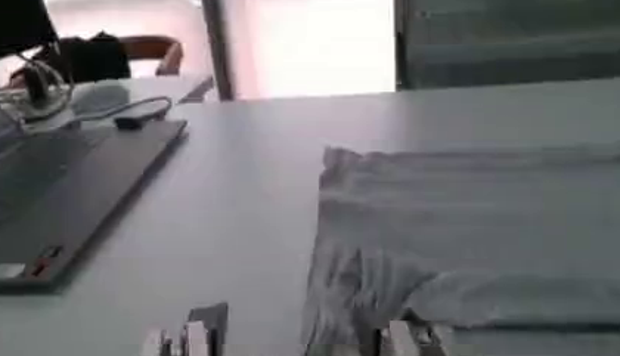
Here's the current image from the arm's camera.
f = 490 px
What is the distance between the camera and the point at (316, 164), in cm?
Its depth is about 51.5 centimetres.
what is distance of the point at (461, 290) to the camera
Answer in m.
0.314 metres from the camera.
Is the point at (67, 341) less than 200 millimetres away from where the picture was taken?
No.
